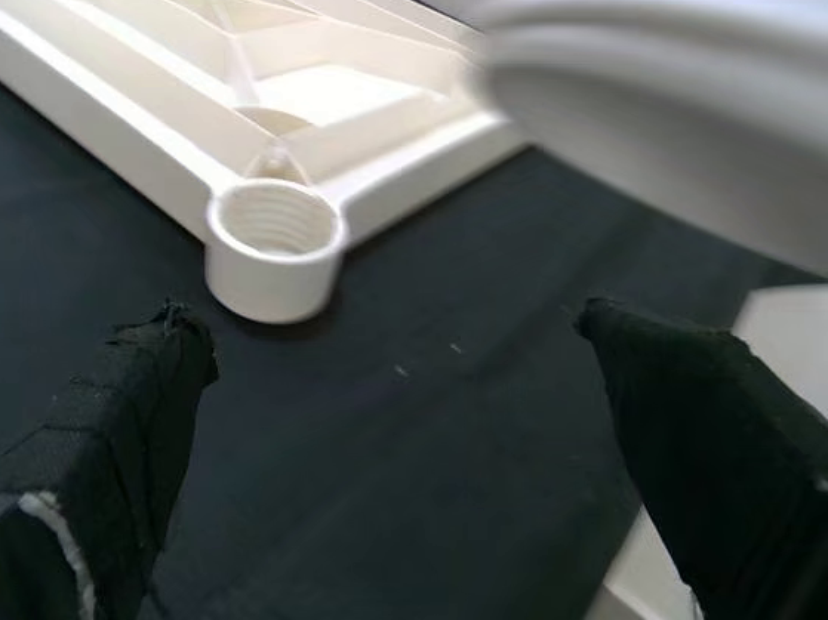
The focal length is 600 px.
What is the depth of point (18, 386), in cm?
18.7
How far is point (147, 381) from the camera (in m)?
0.075
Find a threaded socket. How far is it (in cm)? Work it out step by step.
Location: (273, 238)
Opposite edges: (274, 323), (279, 181)
Apparent size = sqrt((279 - 274)^2 + (323 - 181)^2) = 142 px
Real size: about 5.7 cm
Depth = focal length * real size / apparent size = 600 * 5.7 / 142 = 24.1 cm
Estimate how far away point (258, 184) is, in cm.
24.1
